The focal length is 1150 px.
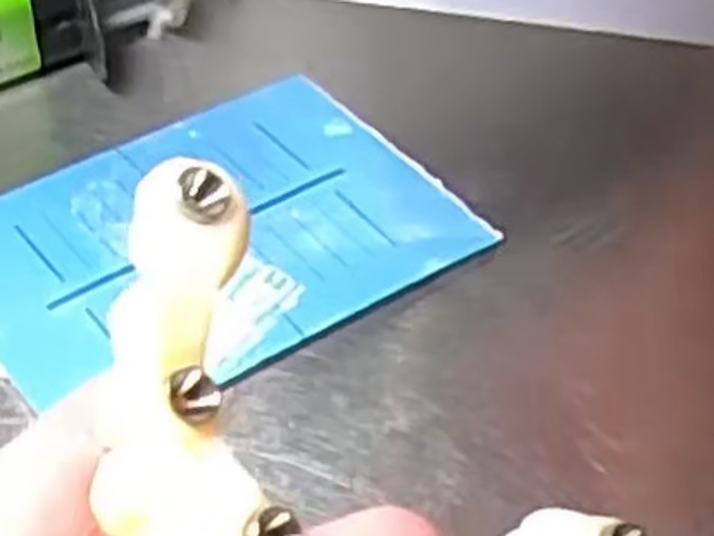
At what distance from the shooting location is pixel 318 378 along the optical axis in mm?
179

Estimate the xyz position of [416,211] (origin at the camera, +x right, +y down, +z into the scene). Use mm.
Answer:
(10, -10, 205)

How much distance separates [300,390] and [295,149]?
55 mm

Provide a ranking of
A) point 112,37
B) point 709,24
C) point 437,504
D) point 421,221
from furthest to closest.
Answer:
point 709,24 → point 112,37 → point 421,221 → point 437,504

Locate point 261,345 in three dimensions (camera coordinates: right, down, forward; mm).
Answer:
(-15, 12, 180)

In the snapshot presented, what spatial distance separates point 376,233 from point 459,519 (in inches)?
2.21

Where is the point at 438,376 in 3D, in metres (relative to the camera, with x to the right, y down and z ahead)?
(0.013, 0.017, 0.181)

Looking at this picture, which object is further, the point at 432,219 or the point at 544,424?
the point at 432,219

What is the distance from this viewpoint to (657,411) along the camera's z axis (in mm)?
179

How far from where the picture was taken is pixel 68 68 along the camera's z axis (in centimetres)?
23.1

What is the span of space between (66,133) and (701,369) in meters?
0.12

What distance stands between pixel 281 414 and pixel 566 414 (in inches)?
1.72

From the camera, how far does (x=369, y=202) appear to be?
0.20 metres

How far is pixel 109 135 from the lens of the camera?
219 millimetres

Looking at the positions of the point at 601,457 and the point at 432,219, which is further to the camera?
the point at 432,219

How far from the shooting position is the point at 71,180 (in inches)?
8.05

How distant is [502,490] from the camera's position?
167mm

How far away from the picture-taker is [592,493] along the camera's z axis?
168mm

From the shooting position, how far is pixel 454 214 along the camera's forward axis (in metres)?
0.21

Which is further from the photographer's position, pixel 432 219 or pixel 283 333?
pixel 432 219

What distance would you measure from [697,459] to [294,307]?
0.07 metres

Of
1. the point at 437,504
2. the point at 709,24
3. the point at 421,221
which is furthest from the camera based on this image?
the point at 709,24

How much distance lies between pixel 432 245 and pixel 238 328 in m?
0.04
